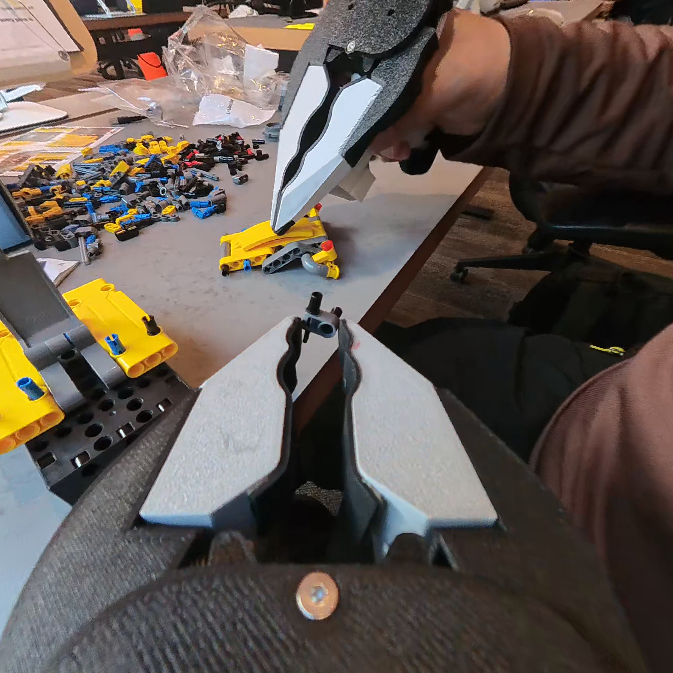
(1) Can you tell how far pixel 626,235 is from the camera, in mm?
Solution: 297 mm.
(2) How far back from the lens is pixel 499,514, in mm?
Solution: 64 mm.
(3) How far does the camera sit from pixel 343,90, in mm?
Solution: 213 mm.
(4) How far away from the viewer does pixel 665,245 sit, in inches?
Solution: 11.5 in.
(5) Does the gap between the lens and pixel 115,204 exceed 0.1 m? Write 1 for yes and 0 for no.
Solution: 1
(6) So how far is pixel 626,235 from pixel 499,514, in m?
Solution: 0.330 m.
